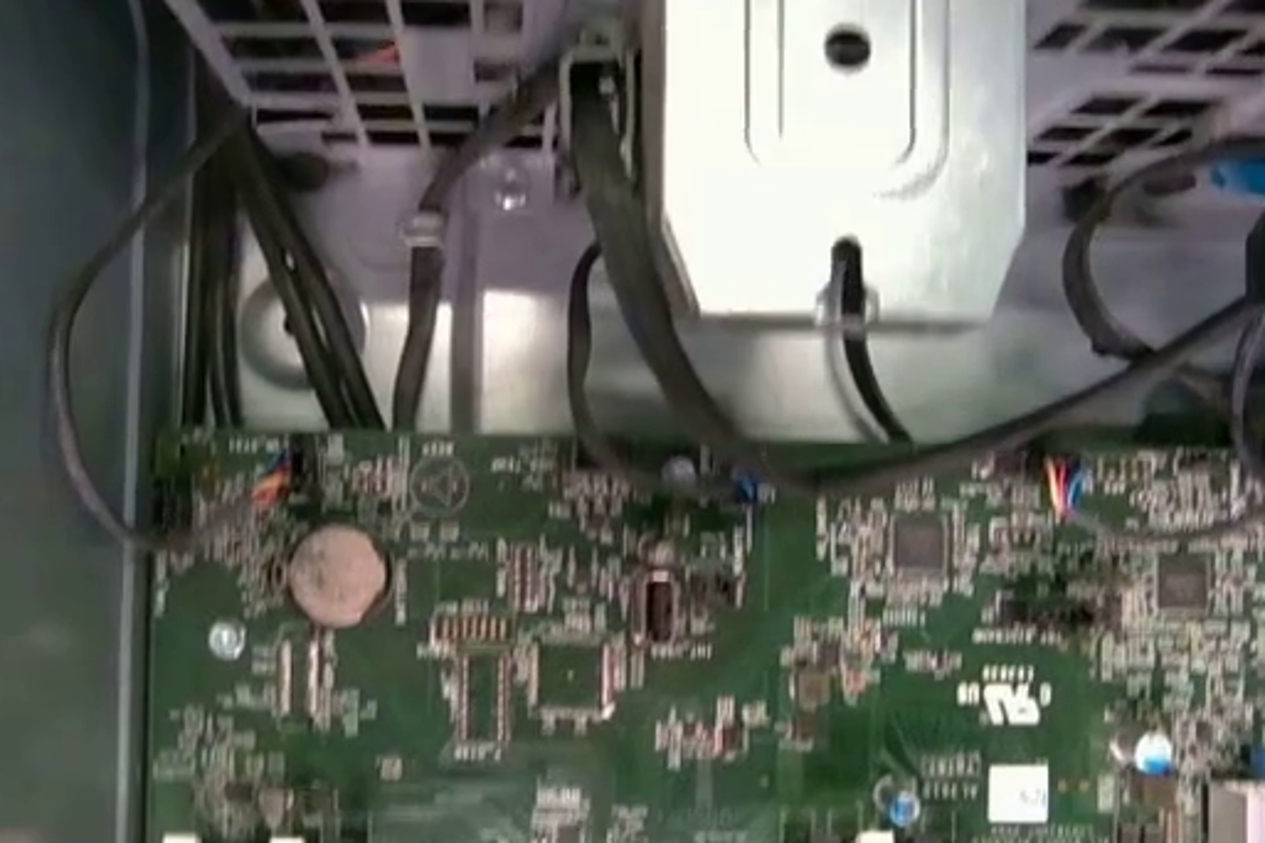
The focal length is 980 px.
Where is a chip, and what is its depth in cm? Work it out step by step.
Position in the image: (1184, 582)
Edges: (1184, 553), (1184, 614)
Size in pixels = 614 − 553 = 61 px
Real size ≈ 1.3 cm
Depth = focal length × real size / size in pixels = 980 × 1.3 / 61 = 20.9 cm
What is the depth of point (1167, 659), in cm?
20.9
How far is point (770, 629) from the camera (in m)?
0.208
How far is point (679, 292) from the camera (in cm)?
13.1
